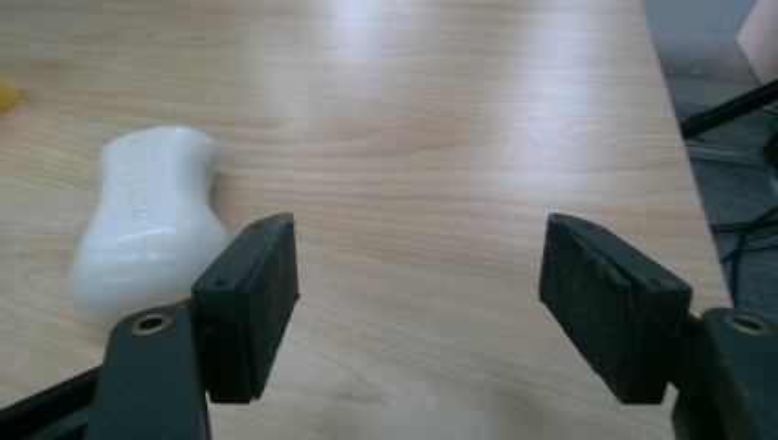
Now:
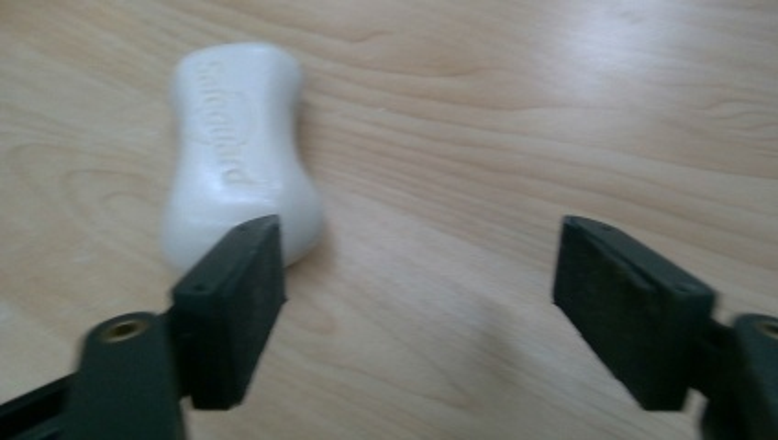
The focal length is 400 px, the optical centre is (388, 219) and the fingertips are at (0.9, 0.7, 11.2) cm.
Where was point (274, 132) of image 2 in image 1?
[182, 181]
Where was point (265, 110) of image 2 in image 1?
[176, 167]
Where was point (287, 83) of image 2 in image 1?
[198, 149]
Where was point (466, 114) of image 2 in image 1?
[365, 163]
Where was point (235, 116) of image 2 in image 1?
[149, 173]
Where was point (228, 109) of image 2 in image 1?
[143, 169]
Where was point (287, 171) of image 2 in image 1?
[193, 209]
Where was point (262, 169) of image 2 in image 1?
[168, 207]
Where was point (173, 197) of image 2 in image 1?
[84, 242]
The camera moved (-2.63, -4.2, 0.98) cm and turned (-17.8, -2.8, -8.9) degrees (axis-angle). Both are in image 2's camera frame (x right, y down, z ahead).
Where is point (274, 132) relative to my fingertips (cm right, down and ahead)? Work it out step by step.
In image 1: (182, 181)
Lens distortion: small
Corrected for the turn = (182, 181) rotated by (17.8, 2.8, 8.9) degrees = (207, 17)
Parallax in y = 17 − 132 = -115 px
Pixels from centre = 17 − 219 = -202 px
Depth = (focal length × move down − pixels from centre × move ahead) ÷ parallax = (400 × (-4.2) − (-202) × 0.98) ÷ (-115) = (-1680 − (-197.96)) ÷ (-115) = -1482.04 ÷ (-115) = 12.9 cm
Right of the camera = (x − centre x) × depth ÷ focal length = (274 − 388) × 12.9 ÷ 400 = -3.7 cm
Down from the camera = (y − centre y) × depth ÷ focal length = (132 − 219) × 12.9 ÷ 400 = -2.8 cm
Offset = (right, down, depth) − fingertips = (-3.7, -2.8, 12.9) − (0.9, 0.7, 11.2) = (-4.6, -3.5, 1.7) cm
Between the fingers? no
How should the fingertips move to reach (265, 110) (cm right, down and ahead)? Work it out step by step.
In image 1: (176, 167)
Lens distortion: small
Corrected for the turn = (176, 167) rotated by (17.8, 2.8, 8.9) degrees = (201, -1)
Parallax in y = -1 − 110 = -111 px
Pixels from centre = -1 − 219 = -220 px
Depth = (focal length × move down − pixels from centre × move ahead) ÷ parallax = (400 × (-4.2) − (-220) × 0.98) ÷ (-111) = (-1680 − (-215.6)) ÷ (-111) = -1464.4 ÷ (-111) = 13.2 cm
Right of the camera = (x − centre x) × depth ÷ focal length = (265 − 388) × 13.2 ÷ 400 = -4.1 cm
Down from the camera = (y − centre y) × depth ÷ focal length = (110 − 219) × 13.2 ÷ 400 = -3.6 cm
Offset = (right, down, depth) − fingertips = (-4.1, -3.6, 13.2) − (0.9, 0.7, 11.2) = (-5.0, -4.3, 2.0) cm
Between the fingers? no
